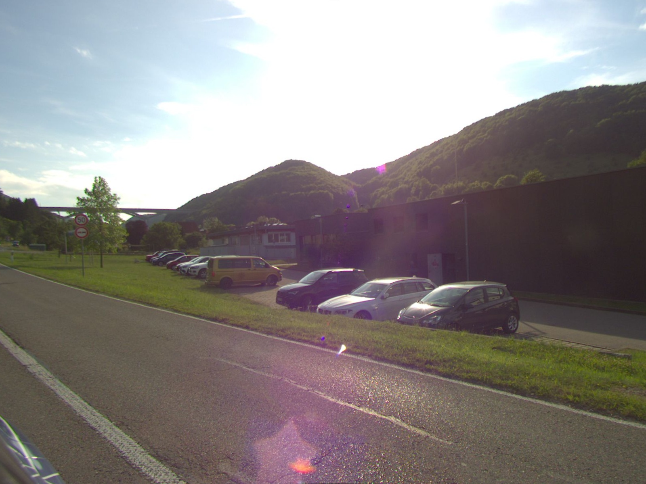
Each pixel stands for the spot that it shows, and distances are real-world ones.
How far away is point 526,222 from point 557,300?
5.21 m

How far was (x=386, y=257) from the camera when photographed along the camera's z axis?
29.3 metres

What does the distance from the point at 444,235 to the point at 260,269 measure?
40.2 ft

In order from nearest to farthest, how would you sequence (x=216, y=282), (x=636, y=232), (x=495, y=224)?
(x=636, y=232), (x=495, y=224), (x=216, y=282)

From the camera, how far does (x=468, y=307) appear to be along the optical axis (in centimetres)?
1057

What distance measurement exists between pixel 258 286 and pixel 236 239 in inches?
1921

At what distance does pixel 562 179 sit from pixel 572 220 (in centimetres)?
198

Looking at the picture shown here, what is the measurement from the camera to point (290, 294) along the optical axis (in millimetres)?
16385

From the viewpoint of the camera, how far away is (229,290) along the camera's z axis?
25132 millimetres

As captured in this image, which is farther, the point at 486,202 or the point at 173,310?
the point at 486,202

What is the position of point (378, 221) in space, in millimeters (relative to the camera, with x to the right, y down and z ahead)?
(4703, -1705, 33789)

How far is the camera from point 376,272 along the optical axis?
33031 millimetres

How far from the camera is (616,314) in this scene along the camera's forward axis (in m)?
14.3

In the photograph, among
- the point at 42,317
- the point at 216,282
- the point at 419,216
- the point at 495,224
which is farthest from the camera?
the point at 419,216

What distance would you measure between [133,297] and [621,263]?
19.4m

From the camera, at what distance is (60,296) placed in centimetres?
1240

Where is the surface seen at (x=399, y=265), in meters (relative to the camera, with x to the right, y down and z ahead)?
(5.88, 1.71, 30.48)

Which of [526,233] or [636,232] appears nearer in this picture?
[636,232]

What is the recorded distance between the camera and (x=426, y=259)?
2781 cm

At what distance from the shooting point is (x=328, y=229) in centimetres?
3975

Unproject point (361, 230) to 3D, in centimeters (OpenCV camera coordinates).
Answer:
(371, -106, 3771)

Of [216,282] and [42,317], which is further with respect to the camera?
[216,282]

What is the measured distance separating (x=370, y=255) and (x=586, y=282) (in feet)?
56.8
